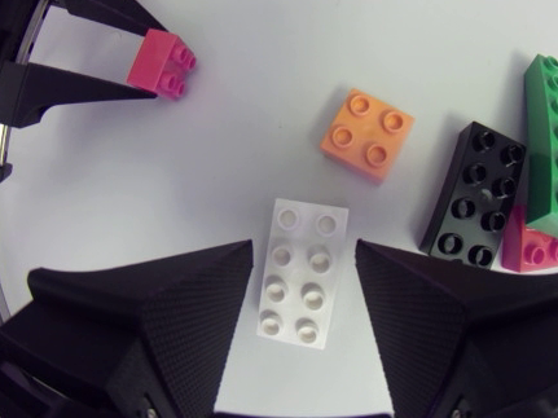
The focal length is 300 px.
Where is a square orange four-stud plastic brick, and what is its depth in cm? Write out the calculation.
Position in the image: (368, 133)
Endpoints: (349, 167), (384, 102)
Span in the image = √((384 - 349)² + (167 - 102)²) = 74 px
Real span ≈ 3.2 cm
Distance = focal length · real span / span in the image = 300 · 3.2 / 74 = 13.0 cm
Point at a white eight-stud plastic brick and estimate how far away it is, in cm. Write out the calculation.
Position in the image: (299, 273)
Endpoints: (265, 268), (338, 279)
Span in the image = √((338 - 265)² + (279 - 268)²) = 74 px
Real span ≈ 3.7 cm
Distance = focal length · real span / span in the image = 300 · 3.7 / 74 = 15.0 cm
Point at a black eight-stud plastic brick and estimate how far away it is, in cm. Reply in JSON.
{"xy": [474, 192], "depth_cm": 11.2}
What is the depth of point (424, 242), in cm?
12.6
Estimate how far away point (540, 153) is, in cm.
10.2
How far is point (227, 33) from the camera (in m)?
0.17
